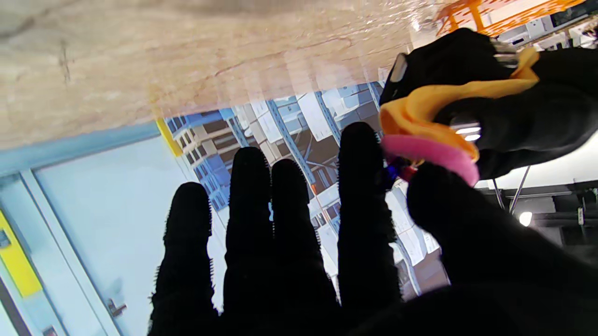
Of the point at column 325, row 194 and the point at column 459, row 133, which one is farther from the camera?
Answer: The point at column 325, row 194.
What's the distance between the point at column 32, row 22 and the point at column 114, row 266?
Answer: 29.7 cm.
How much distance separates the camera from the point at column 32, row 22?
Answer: 14.1 cm.
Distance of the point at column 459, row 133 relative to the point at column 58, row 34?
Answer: 23.2 cm.
